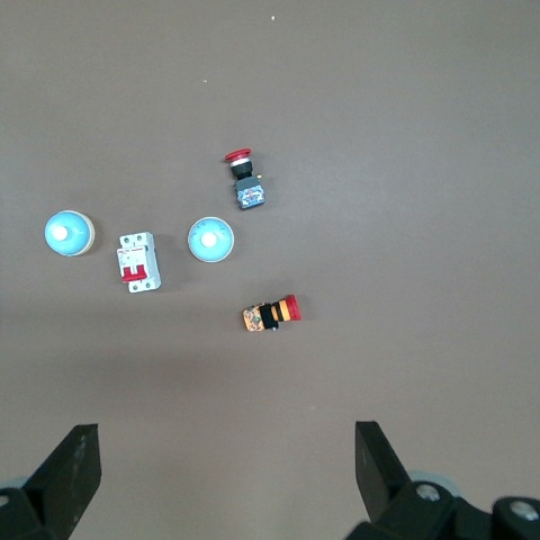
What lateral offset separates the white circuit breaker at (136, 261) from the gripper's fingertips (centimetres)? Just about 13.8 centimetres left.
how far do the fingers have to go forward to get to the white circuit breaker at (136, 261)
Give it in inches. The white circuit breaker at (136, 261): 15.9 inches.
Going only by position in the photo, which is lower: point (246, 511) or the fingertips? Point (246, 511) is lower in the photo.
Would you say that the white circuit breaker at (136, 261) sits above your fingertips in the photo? Yes.
